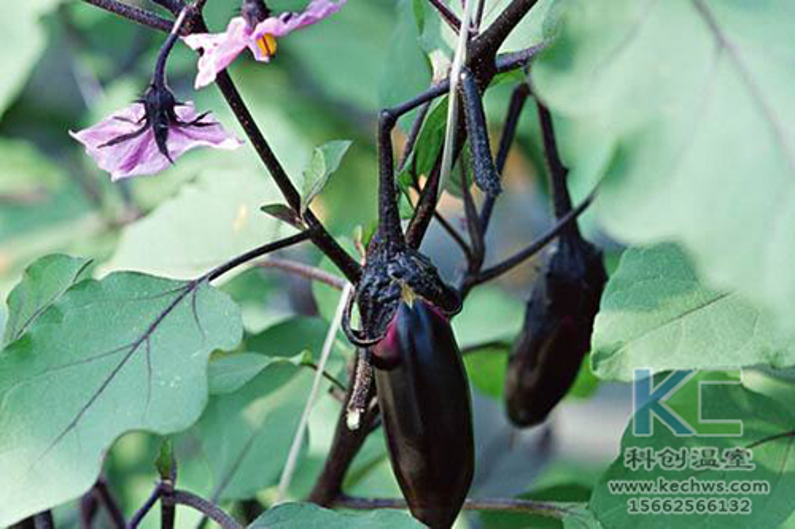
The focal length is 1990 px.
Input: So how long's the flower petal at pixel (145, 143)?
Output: roughly 0.054 m
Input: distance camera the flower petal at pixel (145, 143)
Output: roughly 0.655 m
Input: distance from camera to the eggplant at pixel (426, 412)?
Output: roughly 0.633 m
